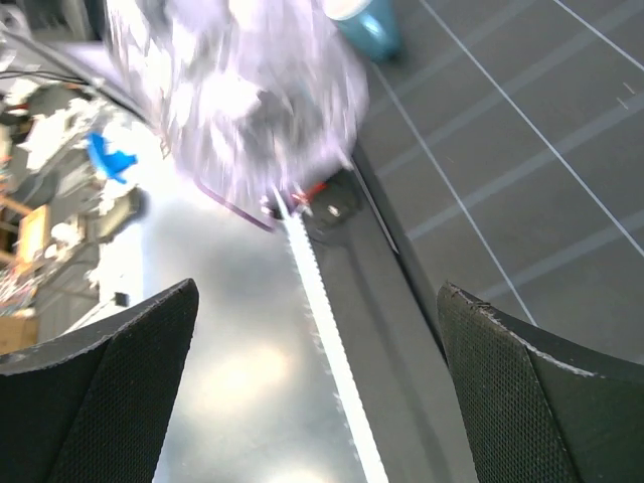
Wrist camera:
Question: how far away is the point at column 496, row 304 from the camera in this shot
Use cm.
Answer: I'd say 39.3 cm.

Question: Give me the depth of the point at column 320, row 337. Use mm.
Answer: The depth is 489 mm.

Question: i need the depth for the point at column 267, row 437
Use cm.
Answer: Looks like 48.4 cm.

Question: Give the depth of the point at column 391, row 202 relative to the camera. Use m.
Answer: 0.501 m, roughly.

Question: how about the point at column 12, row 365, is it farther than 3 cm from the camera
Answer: yes

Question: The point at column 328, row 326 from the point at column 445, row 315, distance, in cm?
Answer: Somewhere around 35.9 cm.

